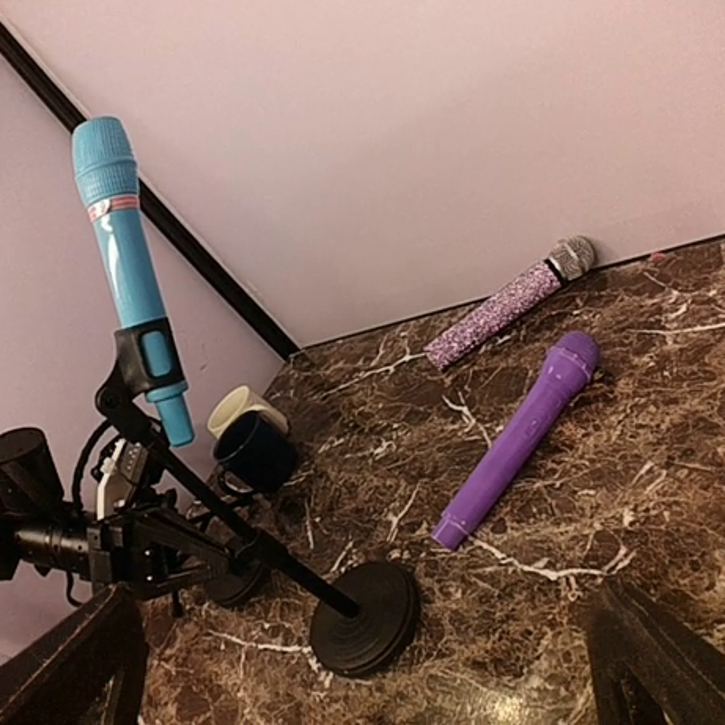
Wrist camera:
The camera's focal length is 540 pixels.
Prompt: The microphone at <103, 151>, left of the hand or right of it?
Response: left

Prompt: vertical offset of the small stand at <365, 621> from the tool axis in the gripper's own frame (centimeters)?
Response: down by 30.6

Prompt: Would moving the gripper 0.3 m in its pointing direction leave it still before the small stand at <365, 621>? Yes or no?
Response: no

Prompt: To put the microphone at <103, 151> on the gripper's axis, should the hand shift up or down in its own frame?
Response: up

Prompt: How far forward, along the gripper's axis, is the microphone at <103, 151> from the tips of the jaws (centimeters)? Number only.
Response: 27.0

